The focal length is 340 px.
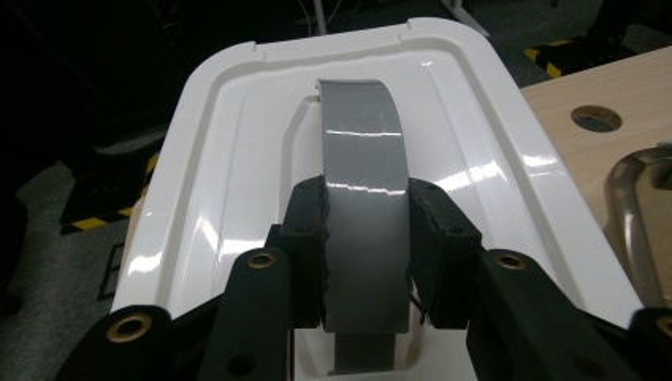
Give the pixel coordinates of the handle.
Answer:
(365,197)

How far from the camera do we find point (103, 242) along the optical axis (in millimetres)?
1178

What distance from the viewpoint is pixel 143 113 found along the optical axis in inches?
61.37

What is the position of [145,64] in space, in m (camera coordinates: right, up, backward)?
(-0.802, 0.531, -1.443)

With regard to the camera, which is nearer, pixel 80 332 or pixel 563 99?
pixel 563 99

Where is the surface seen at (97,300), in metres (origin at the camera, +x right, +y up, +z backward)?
(-0.719, -0.337, -1.032)

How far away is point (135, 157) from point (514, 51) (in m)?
1.75

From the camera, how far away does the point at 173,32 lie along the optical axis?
62.21 inches

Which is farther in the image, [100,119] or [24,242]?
[100,119]

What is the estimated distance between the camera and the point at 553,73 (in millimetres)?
1411

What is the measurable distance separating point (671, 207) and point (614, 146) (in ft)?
0.61

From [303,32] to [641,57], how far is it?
1783 mm

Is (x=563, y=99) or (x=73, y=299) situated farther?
(x=73, y=299)

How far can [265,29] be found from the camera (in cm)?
190.3

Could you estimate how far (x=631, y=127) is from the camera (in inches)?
14.77

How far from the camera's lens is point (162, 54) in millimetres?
1445

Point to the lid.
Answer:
(214,191)

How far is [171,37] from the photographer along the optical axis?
1.49 meters
